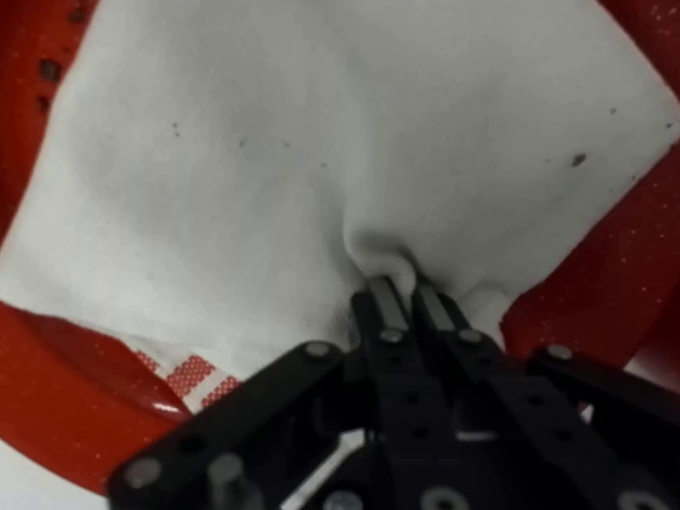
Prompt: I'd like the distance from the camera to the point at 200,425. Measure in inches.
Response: About 3.7 inches.

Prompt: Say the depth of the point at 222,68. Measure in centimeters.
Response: About 15.3 centimeters.

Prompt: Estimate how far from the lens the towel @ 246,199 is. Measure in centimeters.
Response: About 16.5 centimeters.

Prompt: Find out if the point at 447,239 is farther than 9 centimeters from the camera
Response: Yes.

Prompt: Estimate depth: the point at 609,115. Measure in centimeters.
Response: About 16.2 centimeters.

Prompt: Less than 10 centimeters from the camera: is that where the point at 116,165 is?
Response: No.

